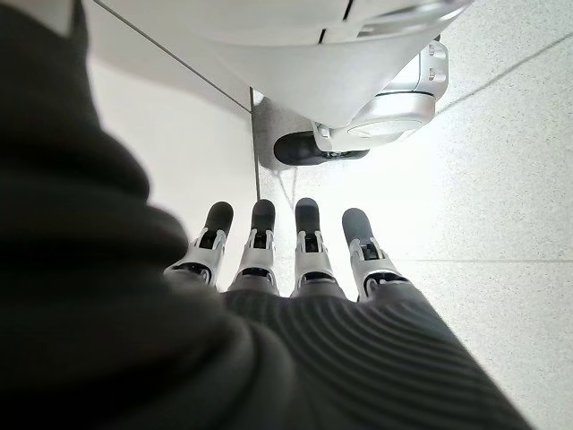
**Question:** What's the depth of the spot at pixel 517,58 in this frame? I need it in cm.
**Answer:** That's 43.2cm.

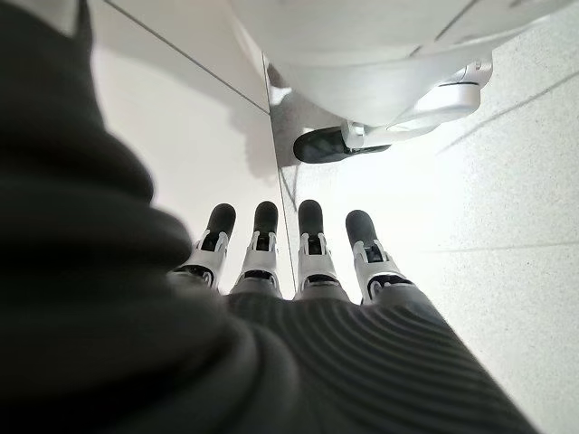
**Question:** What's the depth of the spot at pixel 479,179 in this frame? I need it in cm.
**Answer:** That's 47.2cm.

